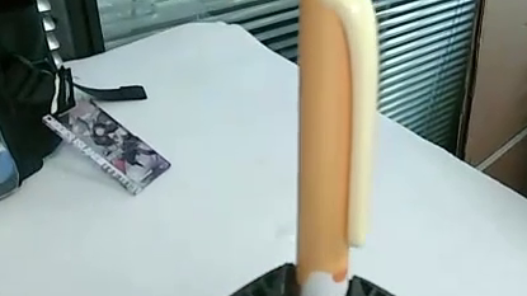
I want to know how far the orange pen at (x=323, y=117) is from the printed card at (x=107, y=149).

0.440 m

